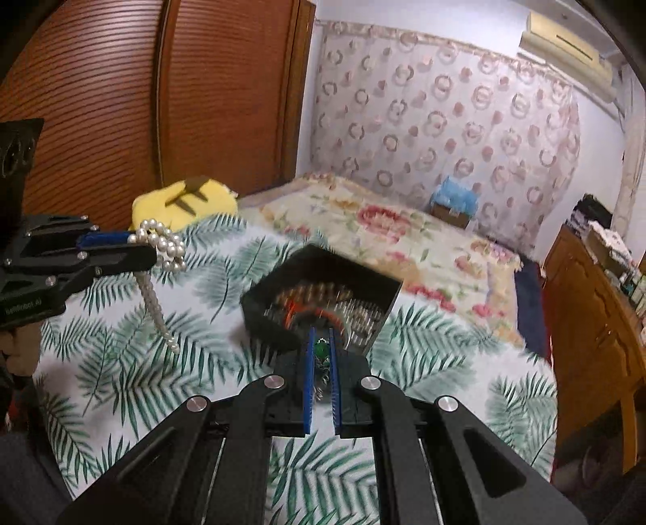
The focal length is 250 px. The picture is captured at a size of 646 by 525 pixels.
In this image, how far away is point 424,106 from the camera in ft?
4.885

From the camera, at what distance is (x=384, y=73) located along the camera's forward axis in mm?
1463

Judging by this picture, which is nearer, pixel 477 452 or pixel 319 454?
pixel 477 452

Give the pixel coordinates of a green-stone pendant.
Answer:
(321, 349)

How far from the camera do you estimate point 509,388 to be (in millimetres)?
216

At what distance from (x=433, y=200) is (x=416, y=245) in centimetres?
98.8

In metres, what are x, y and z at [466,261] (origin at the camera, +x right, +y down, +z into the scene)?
(0.645, -0.047, 0.973)

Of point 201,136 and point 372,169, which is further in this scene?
point 372,169

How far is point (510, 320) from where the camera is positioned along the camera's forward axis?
0.703m

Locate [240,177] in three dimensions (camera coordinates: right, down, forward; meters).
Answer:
(-0.400, -0.469, 1.114)

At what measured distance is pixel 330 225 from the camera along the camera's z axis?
1.040m

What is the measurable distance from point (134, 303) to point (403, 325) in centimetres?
35.7

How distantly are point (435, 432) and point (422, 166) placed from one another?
208.0cm

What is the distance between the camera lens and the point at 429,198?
73.42 inches

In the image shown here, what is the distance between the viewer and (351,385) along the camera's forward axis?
0.081 m

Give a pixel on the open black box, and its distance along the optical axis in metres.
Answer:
(323, 295), 0.288 metres

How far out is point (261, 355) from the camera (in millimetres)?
244

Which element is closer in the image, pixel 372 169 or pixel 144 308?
pixel 144 308

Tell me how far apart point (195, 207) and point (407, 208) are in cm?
107.7
